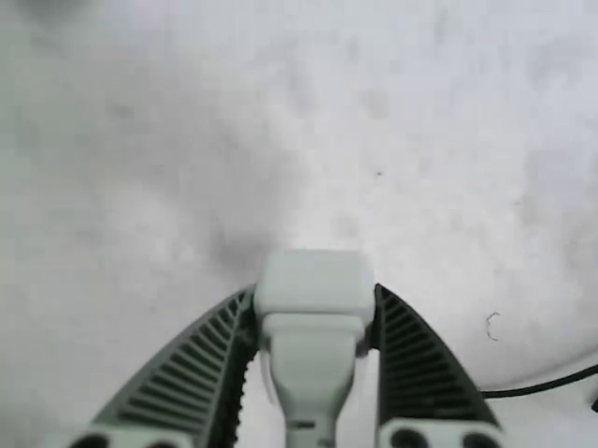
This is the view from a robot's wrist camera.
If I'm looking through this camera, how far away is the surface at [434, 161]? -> Around 153 mm.
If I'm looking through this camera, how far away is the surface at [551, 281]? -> Around 172 mm.
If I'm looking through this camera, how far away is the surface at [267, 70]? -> Around 136 mm.
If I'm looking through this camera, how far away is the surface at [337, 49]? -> Around 131 mm.
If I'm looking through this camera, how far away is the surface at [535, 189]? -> Around 156 mm.
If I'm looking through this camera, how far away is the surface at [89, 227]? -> Around 172 mm.
